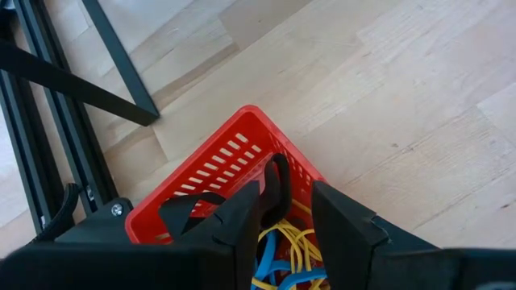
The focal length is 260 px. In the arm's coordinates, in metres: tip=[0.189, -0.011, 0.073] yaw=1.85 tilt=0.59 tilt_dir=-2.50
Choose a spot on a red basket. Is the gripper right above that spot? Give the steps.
Red basket: pixel (226, 162)
Spot straight below the gripper: (300, 195)
Error right in the image ~ -0.048 m
Error up in the image ~ 0.023 m
Image right, in the arm's axes = (cos(yaw), sin(yaw)) = (cos(1.85), sin(1.85)) = (-0.276, 0.961)
Image up, in the arm's axes = (-sin(yaw), cos(yaw)) = (-0.961, -0.276)
Move = error right * image right + error up * image up = -0.048 * (-0.276, 0.961) + 0.023 * (-0.961, -0.276) = (-0.009, -0.052) m
Goal = tip + move = (0.189, -0.011) + (-0.009, -0.052) = (0.180, -0.063) m
Length of the move = sqrt((-0.009)**2 + (-0.052)**2) = 0.053 m
Lined up (within 0.02 m)? 0.053 >= 0.02, so no
